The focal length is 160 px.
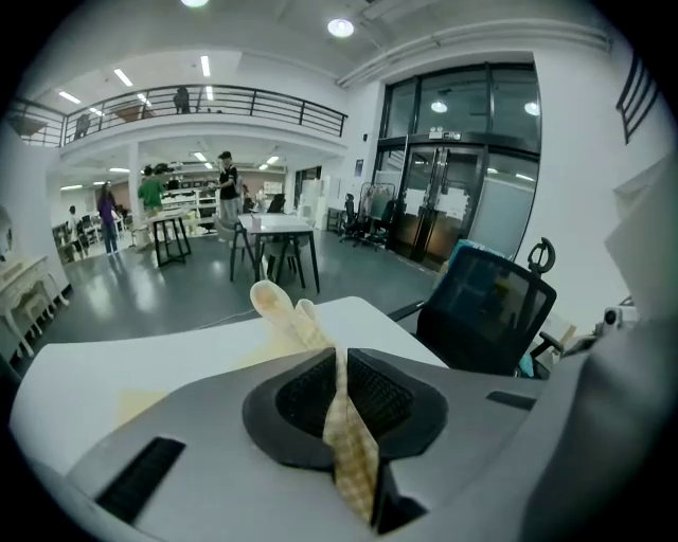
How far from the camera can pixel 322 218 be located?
472.8cm

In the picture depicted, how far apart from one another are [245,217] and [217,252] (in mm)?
1386

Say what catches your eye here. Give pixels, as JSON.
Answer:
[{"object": "cream fabric", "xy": [344, 423]}]

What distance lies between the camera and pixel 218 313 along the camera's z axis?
1.26 metres

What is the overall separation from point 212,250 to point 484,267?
143.48 inches

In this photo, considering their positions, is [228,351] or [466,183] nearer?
[228,351]

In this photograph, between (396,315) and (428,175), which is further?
(428,175)

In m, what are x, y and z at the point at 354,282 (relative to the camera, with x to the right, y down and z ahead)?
(0.193, 0.170, 2.217)

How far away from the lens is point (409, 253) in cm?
342.9

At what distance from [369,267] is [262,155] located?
5386 millimetres

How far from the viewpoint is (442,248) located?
2.83m

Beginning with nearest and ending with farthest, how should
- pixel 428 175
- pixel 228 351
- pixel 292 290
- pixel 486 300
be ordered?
pixel 228 351, pixel 486 300, pixel 292 290, pixel 428 175

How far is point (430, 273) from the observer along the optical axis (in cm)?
291.9

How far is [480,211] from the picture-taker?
7.097ft

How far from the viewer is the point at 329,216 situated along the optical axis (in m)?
4.75

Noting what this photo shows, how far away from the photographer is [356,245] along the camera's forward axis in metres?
3.80

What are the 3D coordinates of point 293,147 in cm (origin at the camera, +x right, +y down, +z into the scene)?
(-132.3, -349.2, 382.9)

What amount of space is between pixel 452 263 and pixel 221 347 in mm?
930
